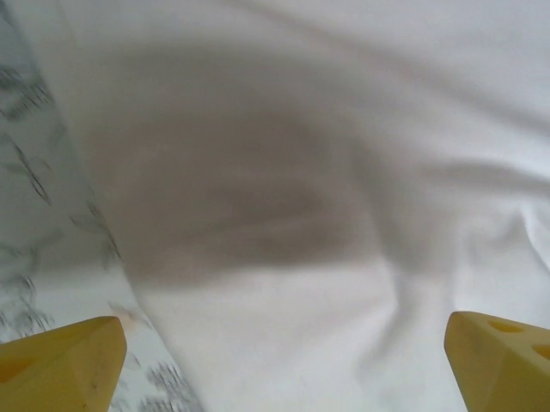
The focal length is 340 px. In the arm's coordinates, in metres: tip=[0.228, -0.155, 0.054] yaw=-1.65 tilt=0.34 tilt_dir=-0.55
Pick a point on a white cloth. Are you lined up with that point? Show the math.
White cloth: pixel (320, 172)
Going straight down, the gripper lands at: (267, 276)
Error right in the image ≈ 0.022 m
Error up in the image ≈ 0.042 m
Image right, in the arm's axes = (cos(yaw), sin(yaw)) = (cos(-1.65), sin(-1.65)) = (-0.079, -0.997)
Image up, in the arm's axes = (-sin(yaw), cos(yaw)) = (0.997, -0.079)
Move = error right × image right + error up × image up = 0.022 × (-0.079, -0.997) + 0.042 × (0.997, -0.079) = (0.040, -0.025) m
Goal = tip + move = (0.228, -0.155) + (0.040, -0.025) = (0.268, -0.180) m
Length of the move = √(0.040² + (-0.025)²) = 0.047 m
Lined up (within 0.02 m)? 0.047 ≥ 0.02, so no
